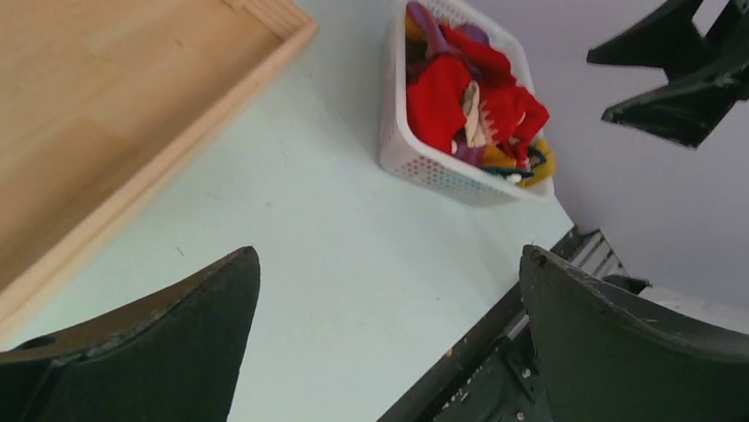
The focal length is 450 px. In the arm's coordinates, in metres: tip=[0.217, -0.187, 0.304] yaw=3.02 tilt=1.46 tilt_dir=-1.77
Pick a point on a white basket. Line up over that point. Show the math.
White basket: pixel (411, 159)
Where the gripper would land: (192, 384)
Gap right in the picture ≈ 0.183 m
Gap up in the picture ≈ 0.263 m
Picture right, in the arm's axes = (cos(yaw), sin(yaw)) = (cos(3.02), sin(3.02)) = (-0.993, 0.121)
Picture up, in the arm's axes = (-sin(yaw), cos(yaw)) = (-0.121, -0.993)
Move = gap right · picture right + gap up · picture up = 0.183 · (-0.993, 0.121) + 0.263 · (-0.121, -0.993) = (-0.214, -0.239) m
New position = tip + move = (0.217, -0.187) + (-0.214, -0.239) = (0.003, -0.426) m
Length of the move = √((-0.214)² + (-0.239)²) = 0.321 m
Already lined up (within 0.02 m)? 0.321 ≥ 0.02, so no
